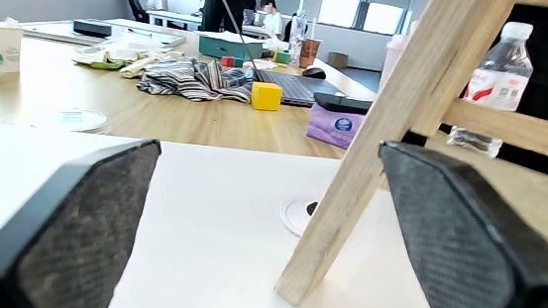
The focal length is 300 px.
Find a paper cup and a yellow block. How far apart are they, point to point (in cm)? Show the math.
Paper cup: pixel (0, 40), depth ≈ 48.7 cm
Yellow block: pixel (267, 94), depth ≈ 56.3 cm
Gap in the image plane ≈ 44.2 cm
Depth gap = 56.3 − 48.7 = 7.6 cm
Total distance = √(gap in the image plane² + depth gap²) = √(44.2² + 7.6²) = 44.8 cm
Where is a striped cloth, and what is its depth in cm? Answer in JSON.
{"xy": [187, 77], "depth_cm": 55.7}
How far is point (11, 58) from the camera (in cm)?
50.6
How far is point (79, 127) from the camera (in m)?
0.37
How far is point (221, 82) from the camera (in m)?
0.59
